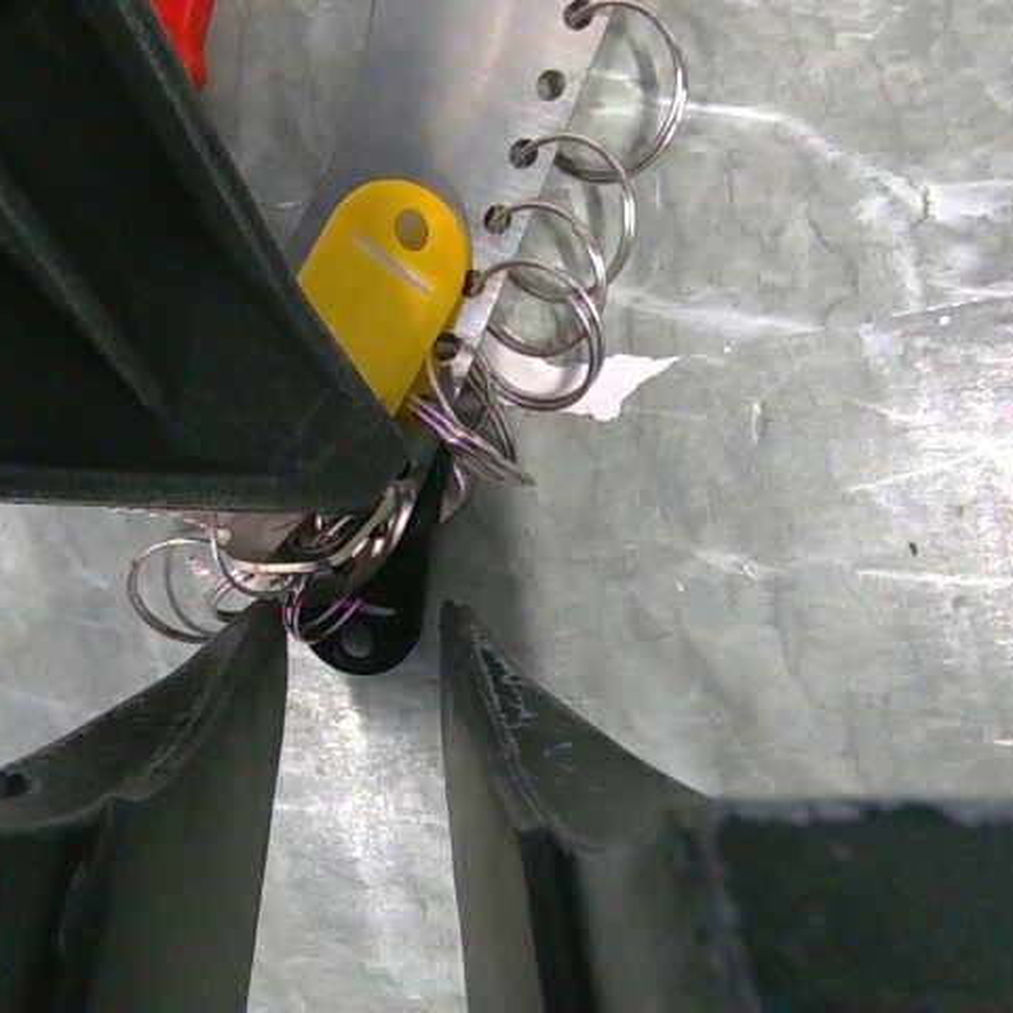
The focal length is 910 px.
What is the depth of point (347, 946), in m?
0.169
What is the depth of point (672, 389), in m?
0.139
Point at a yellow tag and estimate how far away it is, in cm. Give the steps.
Pixel: (387, 264)
Endpoints: (316, 245), (448, 324)
Apparent size = sqrt((448 - 316)**2 + (324 - 245)**2) = 154 px
Real size ~ 2.2 cm
Depth = focal length * real size / apparent size = 910 * 2.2 / 154 = 13.0 cm
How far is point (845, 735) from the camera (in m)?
0.141
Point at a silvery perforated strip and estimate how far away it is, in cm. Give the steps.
Pixel: (450, 104)
Endpoints: (349, 104), (547, 173)
Apparent size = sqrt((547 - 349)**2 + (173 - 104)**2) = 210 px
Real size ~ 3.3 cm
Depth = focal length * real size / apparent size = 910 * 3.3 / 210 = 14.3 cm
